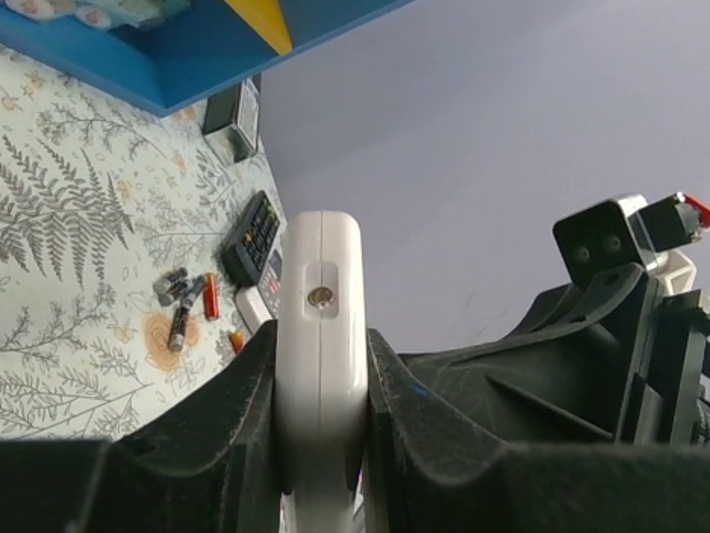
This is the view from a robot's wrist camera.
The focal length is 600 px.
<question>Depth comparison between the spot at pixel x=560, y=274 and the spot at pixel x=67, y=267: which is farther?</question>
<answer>The spot at pixel x=560, y=274.</answer>
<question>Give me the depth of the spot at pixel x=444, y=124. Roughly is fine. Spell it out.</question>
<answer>Eighty centimetres.</answer>
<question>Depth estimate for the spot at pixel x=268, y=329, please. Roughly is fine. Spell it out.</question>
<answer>Fourteen centimetres.</answer>
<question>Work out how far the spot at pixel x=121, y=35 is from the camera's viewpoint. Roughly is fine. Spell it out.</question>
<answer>Forty-nine centimetres.</answer>
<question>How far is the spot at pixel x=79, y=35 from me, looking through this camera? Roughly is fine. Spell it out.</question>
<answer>Forty-three centimetres.</answer>
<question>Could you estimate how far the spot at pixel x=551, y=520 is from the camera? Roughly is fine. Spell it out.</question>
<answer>Three centimetres.</answer>
